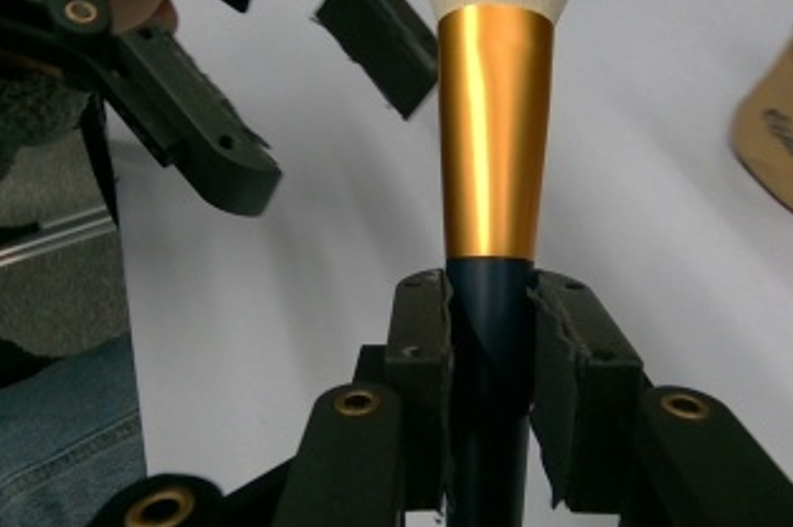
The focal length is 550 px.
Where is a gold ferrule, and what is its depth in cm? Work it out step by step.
Pixel: (495, 36)
Opposite edges: (489, 253), (497, 5)
Span in the image = √((497 - 489)² + (253 - 5)²) = 248 px
Actual span ≈ 3.8 cm
Distance from the camera = focal length × actual span / span in the image = 550 × 3.8 / 248 = 8.4 cm
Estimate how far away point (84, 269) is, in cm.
95.2
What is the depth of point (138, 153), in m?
0.305
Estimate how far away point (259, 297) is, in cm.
24.6
